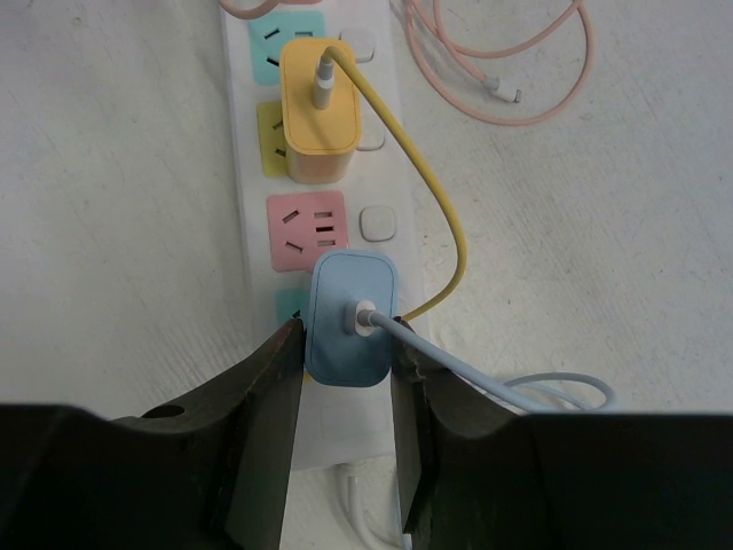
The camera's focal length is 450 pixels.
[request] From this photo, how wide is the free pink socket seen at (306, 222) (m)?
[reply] 0.033
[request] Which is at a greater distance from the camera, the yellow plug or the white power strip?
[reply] white power strip
